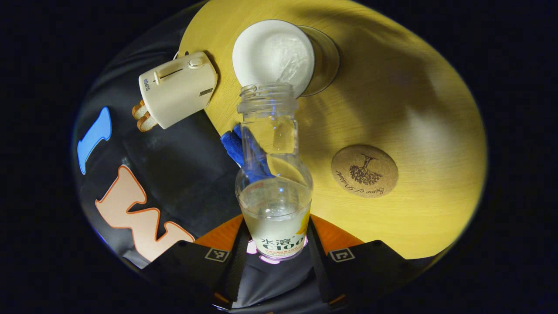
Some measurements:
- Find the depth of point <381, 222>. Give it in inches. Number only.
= 7.1
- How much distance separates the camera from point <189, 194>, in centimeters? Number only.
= 36.4
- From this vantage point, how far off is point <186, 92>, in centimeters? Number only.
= 19.5
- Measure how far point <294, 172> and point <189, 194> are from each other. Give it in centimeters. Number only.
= 41.8
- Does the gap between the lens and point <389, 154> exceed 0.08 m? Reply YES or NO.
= YES
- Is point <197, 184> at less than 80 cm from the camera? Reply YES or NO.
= YES
